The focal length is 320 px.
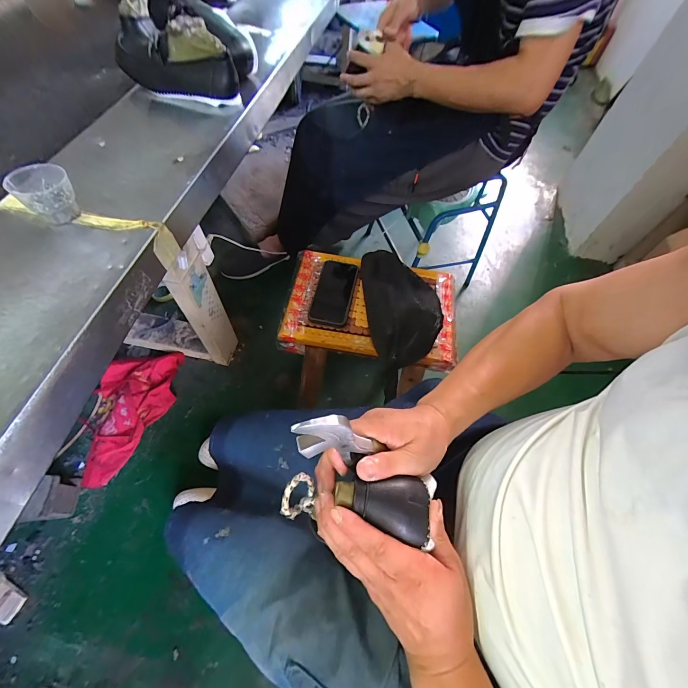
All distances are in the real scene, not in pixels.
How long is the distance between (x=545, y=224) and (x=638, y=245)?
0.40 m

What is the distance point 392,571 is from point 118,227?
49.8 cm

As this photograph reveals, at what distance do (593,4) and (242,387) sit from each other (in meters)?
1.18

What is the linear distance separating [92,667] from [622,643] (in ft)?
3.45

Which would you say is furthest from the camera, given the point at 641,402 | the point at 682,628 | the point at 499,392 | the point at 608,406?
the point at 499,392

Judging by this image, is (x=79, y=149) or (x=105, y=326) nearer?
(x=105, y=326)

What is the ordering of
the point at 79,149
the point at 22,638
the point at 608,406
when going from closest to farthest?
the point at 608,406, the point at 79,149, the point at 22,638

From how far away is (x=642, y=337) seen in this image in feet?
0.90

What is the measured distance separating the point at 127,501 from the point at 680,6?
93.66 inches

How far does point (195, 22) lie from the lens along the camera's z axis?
1.697 ft

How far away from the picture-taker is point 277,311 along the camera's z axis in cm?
132.6

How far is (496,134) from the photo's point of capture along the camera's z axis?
790 millimetres

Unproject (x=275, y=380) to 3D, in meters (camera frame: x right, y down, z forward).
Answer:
(-0.245, 0.131, 1.158)

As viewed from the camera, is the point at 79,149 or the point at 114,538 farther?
the point at 114,538

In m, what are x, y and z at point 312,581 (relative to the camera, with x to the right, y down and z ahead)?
(-0.036, 0.278, 0.379)

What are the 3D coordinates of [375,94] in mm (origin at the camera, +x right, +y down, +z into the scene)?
(78, -617, 800)

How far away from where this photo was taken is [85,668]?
72.0 centimetres

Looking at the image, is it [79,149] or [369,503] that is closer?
[369,503]

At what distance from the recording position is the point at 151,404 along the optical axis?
99.5cm

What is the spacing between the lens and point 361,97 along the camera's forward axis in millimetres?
826

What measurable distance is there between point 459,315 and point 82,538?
4.452 feet

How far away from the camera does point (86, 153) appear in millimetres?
498

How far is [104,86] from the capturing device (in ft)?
2.20
